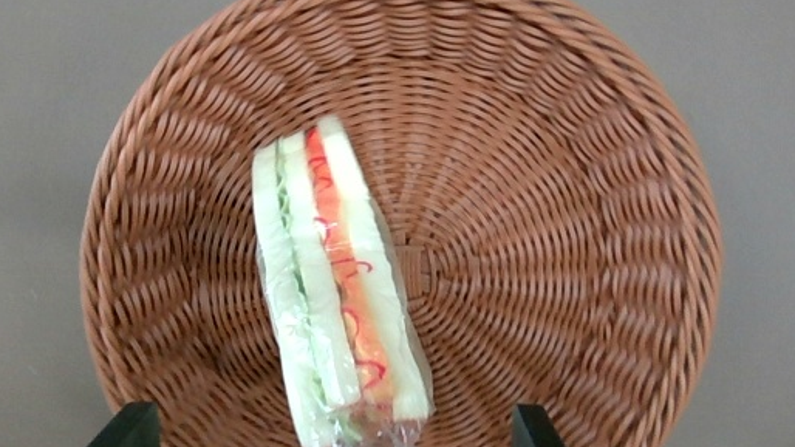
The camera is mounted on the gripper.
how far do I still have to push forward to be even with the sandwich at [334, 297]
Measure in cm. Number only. 8.0
